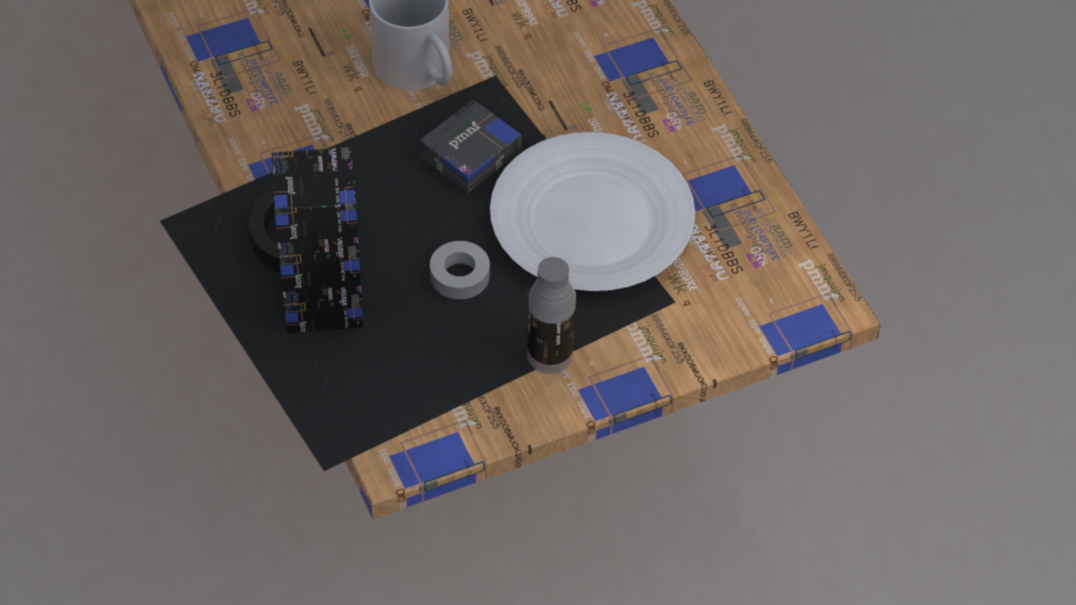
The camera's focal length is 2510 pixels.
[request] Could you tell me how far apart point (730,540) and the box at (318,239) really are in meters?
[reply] approx. 0.92 m
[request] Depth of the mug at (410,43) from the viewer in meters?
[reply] approx. 2.67 m
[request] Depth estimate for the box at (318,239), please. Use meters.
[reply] approx. 2.41 m
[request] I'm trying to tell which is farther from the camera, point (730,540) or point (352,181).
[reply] point (730,540)
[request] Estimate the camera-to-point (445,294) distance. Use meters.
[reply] approx. 2.56 m
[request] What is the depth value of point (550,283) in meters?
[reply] approx. 2.40 m
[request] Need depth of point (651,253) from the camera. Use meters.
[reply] approx. 2.58 m
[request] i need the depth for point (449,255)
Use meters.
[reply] approx. 2.57 m
